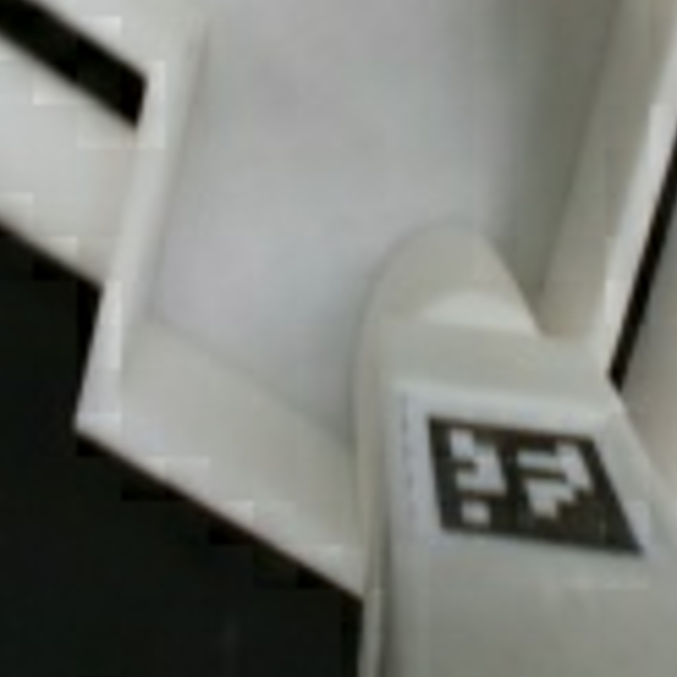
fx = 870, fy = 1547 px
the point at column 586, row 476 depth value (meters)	0.096
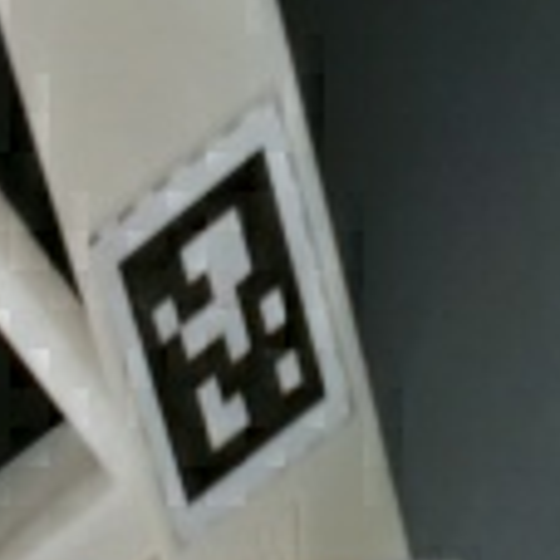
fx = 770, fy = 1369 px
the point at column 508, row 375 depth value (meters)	0.203
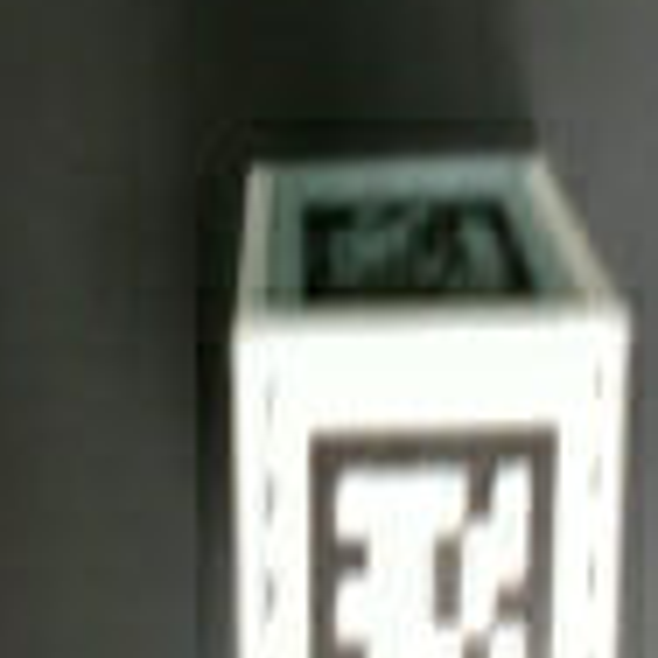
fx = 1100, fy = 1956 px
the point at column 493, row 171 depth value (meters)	0.112
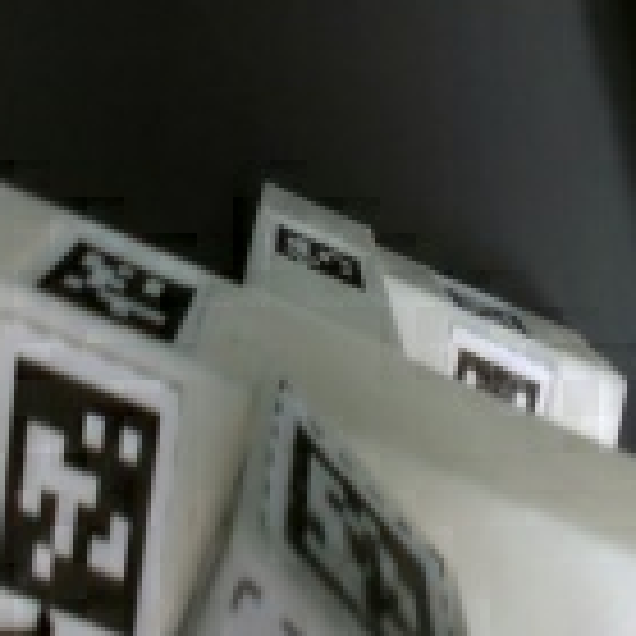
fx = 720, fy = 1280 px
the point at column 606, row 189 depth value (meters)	0.199
